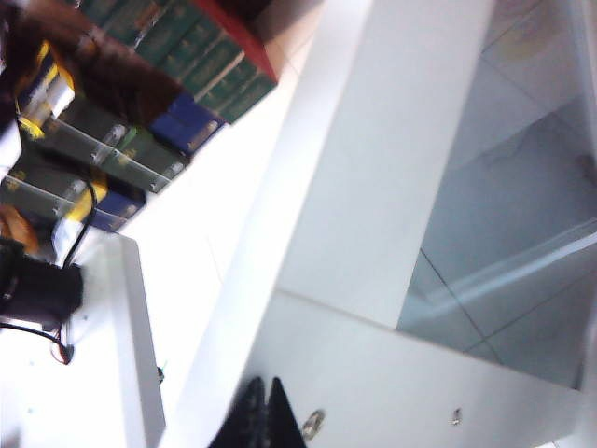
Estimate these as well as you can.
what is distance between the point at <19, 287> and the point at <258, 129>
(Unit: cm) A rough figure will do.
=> About 121 cm.
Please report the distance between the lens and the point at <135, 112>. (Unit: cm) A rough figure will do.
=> About 163 cm.
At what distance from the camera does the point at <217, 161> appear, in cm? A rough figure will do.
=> About 159 cm.
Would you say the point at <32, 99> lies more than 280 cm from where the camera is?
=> No.
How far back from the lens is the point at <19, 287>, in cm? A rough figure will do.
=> About 37 cm.
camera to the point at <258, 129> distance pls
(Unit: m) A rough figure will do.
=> About 1.51 m.
